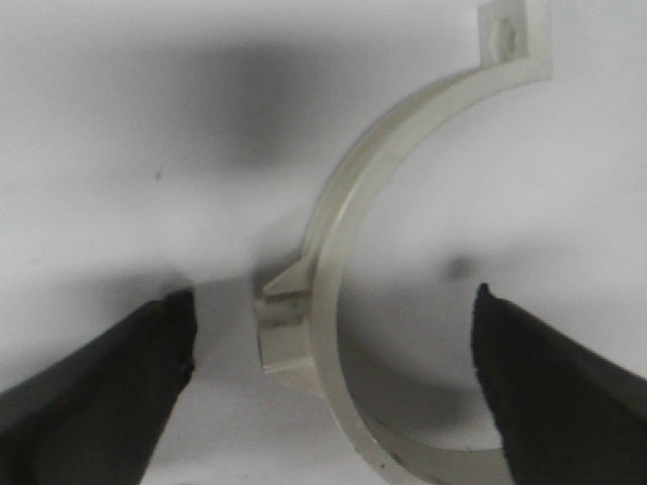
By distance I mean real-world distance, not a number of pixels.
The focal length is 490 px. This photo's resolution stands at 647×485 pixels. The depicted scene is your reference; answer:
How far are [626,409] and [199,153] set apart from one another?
9.5 centimetres

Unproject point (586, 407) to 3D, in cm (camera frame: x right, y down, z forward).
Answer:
(4.0, 2.9, 7.6)

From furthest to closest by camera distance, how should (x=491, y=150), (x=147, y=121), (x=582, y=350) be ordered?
1. (x=491, y=150)
2. (x=147, y=121)
3. (x=582, y=350)

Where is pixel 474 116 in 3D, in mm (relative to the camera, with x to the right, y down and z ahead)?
(39, -27, 130)

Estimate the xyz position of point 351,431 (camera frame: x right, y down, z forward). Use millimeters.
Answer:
(6, 49, 115)

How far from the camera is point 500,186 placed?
13.6 centimetres

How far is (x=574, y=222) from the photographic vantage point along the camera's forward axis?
143mm

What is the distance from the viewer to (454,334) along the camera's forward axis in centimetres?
13.9

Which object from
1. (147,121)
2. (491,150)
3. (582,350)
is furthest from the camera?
(491,150)

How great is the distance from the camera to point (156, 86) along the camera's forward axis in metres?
0.112

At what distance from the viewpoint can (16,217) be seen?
0.110 metres

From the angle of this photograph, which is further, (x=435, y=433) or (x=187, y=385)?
(x=435, y=433)

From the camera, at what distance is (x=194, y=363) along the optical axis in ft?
0.409

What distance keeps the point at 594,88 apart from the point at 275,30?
8.9 centimetres

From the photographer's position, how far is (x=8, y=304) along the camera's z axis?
113mm

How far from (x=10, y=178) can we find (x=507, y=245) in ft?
0.408

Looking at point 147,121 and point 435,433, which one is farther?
point 435,433

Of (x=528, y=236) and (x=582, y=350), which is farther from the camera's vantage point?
(x=528, y=236)

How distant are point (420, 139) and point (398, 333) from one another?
0.179 ft

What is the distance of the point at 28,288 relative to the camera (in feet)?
0.370

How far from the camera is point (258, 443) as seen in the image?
132 mm

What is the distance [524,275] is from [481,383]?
4.4cm

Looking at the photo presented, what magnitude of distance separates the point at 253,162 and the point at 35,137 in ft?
0.154
